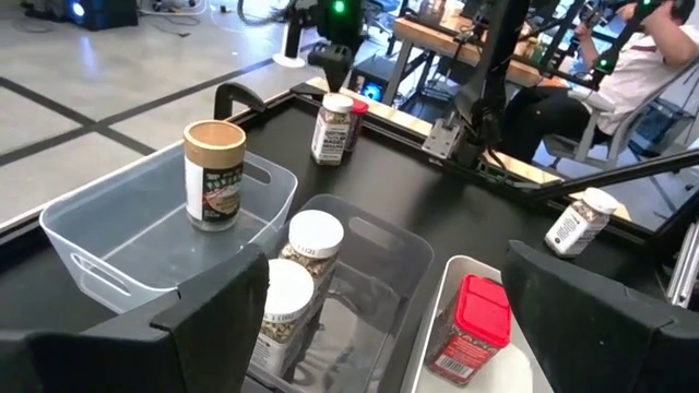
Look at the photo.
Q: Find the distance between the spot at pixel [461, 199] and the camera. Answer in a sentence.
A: The spot at pixel [461, 199] lies at roughly 62.5 cm from the camera.
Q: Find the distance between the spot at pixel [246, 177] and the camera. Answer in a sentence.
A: The spot at pixel [246, 177] lies at roughly 42.9 cm from the camera.
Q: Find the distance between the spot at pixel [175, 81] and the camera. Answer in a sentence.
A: The spot at pixel [175, 81] lies at roughly 246.6 cm from the camera.
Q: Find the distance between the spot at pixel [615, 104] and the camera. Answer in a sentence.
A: The spot at pixel [615, 104] lies at roughly 162.3 cm from the camera.
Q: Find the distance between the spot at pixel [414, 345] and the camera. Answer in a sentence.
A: The spot at pixel [414, 345] lies at roughly 35.4 cm from the camera.
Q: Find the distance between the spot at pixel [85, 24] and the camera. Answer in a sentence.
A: The spot at pixel [85, 24] lies at roughly 278.6 cm from the camera.
